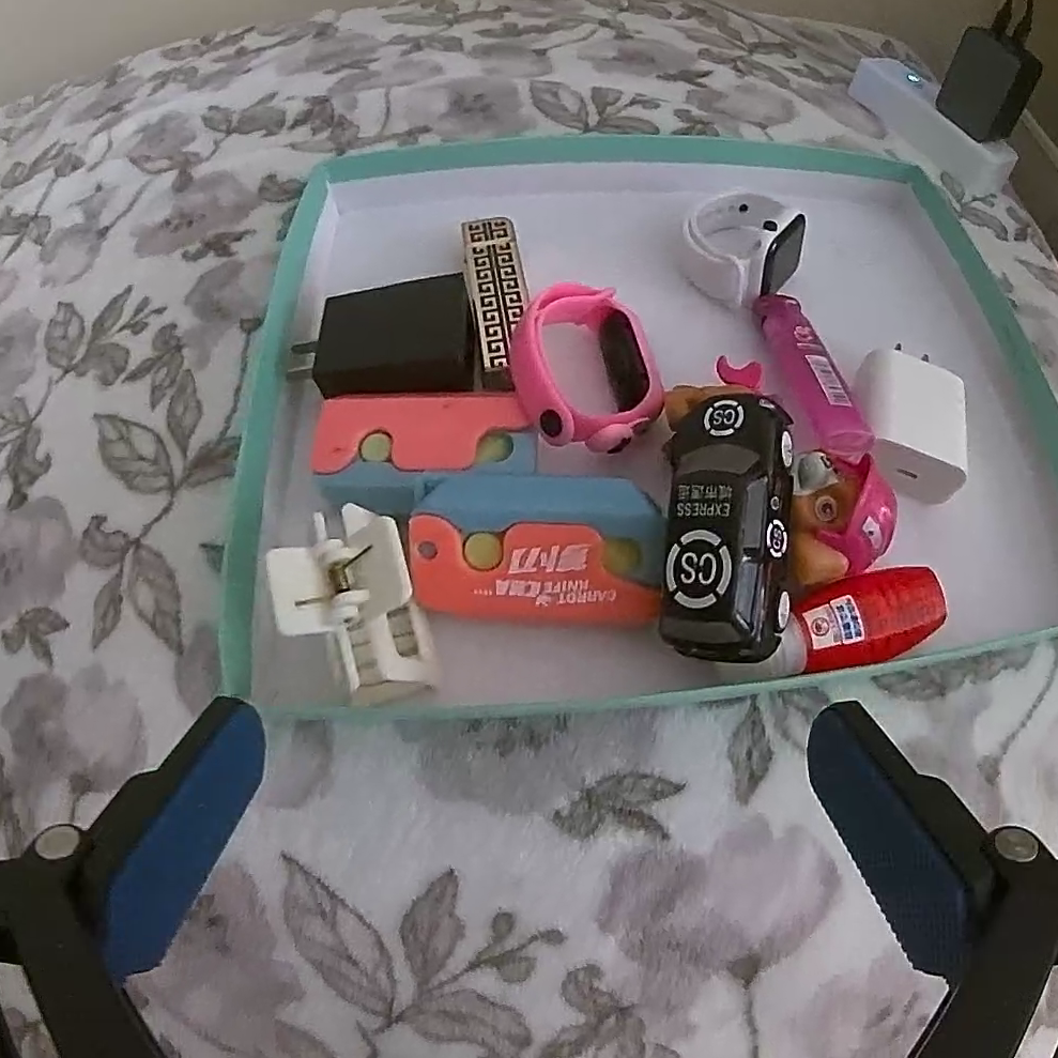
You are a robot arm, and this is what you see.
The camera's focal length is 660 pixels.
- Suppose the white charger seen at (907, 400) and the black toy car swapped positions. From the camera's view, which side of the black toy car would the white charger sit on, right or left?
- Left
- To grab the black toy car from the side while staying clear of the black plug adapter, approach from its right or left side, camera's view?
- Left
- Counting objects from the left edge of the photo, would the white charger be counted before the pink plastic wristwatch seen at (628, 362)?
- No
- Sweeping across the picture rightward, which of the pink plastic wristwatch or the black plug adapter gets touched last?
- The black plug adapter
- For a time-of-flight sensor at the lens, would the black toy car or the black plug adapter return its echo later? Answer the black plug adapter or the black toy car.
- The black plug adapter
